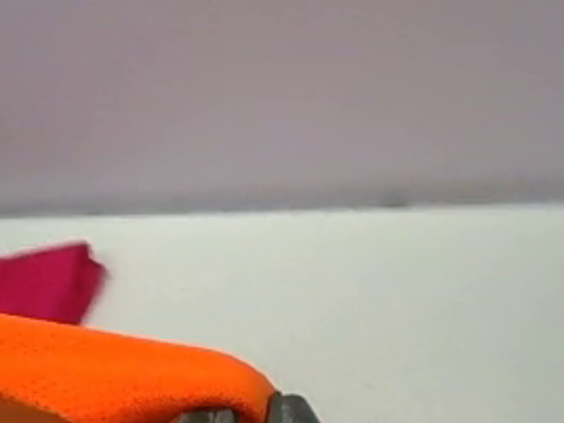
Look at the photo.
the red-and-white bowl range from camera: no red-and-white bowl in this image
camera-to-folded red t-shirt distance: 97.6 cm
point (x=175, y=283) depth (from camera): 92.9 cm
camera-to-point (x=276, y=53) distance: 80.2 cm
